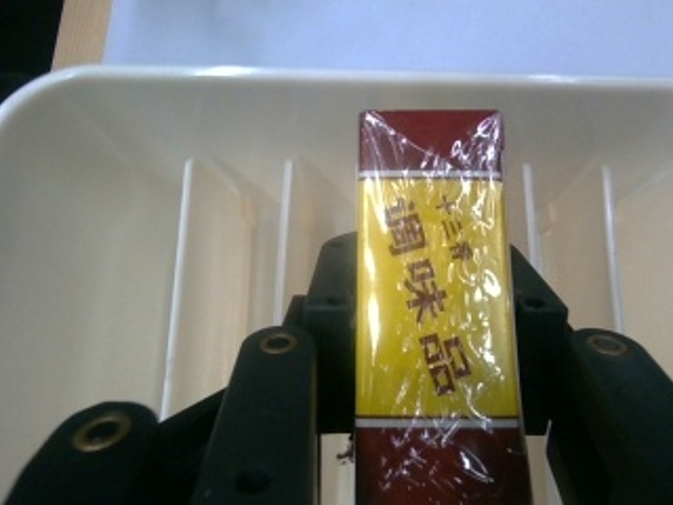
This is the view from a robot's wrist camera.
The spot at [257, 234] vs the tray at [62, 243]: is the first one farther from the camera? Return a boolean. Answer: True
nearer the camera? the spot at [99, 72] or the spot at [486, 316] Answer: The spot at [486, 316].
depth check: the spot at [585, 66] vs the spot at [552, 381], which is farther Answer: The spot at [585, 66].
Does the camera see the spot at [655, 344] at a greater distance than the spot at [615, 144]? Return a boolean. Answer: True
